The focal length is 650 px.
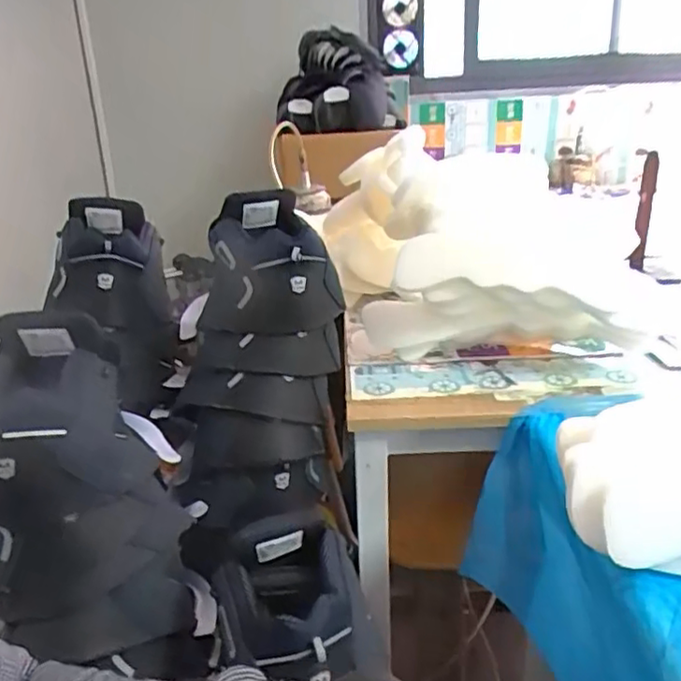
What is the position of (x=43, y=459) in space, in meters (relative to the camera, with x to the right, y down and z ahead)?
(-0.246, 0.099, 0.535)

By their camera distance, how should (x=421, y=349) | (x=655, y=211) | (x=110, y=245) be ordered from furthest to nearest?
(x=655, y=211) > (x=421, y=349) > (x=110, y=245)

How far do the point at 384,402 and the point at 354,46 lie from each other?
0.83 m

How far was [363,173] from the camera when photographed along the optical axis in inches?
42.10

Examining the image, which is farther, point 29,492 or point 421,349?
point 421,349

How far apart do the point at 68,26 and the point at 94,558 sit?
1726mm

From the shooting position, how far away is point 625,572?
19.95 inches

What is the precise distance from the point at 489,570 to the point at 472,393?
0.746ft

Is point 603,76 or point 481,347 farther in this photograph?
point 603,76

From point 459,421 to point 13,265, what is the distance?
3.349 ft

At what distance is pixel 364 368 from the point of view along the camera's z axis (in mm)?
887

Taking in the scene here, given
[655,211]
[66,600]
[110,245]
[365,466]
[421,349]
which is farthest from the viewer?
[655,211]

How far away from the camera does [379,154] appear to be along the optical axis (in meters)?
1.03

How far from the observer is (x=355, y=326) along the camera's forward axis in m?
1.03

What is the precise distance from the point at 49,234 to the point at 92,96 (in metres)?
0.77

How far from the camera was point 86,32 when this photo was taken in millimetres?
1778

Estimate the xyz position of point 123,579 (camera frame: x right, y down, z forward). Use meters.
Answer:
(-0.194, 0.213, 0.577)

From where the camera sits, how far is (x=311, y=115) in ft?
4.49

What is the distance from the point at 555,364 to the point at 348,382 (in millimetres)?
296

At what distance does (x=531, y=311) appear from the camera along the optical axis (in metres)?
0.84

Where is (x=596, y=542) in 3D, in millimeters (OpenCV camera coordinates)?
(201, 158, 508)

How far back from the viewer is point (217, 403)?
0.75m

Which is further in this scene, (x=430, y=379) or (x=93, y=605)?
(x=430, y=379)
